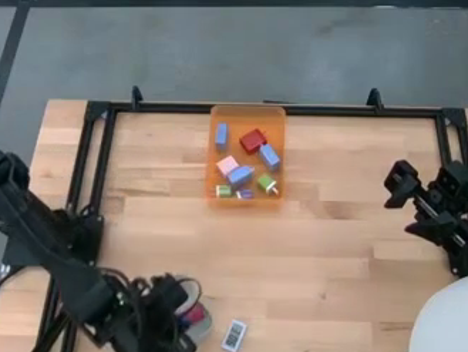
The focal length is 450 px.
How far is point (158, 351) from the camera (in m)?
0.635
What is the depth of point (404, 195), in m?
0.761
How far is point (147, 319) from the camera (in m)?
0.709
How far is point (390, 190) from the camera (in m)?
0.814
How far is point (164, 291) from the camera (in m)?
0.742
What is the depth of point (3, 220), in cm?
61.8
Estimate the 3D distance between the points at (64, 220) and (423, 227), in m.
0.670
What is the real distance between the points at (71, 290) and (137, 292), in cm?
19.0
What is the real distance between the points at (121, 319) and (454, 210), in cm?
55.1
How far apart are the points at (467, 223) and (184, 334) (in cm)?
48.0
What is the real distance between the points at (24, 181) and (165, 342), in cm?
33.4
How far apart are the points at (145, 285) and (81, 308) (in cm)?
19.2
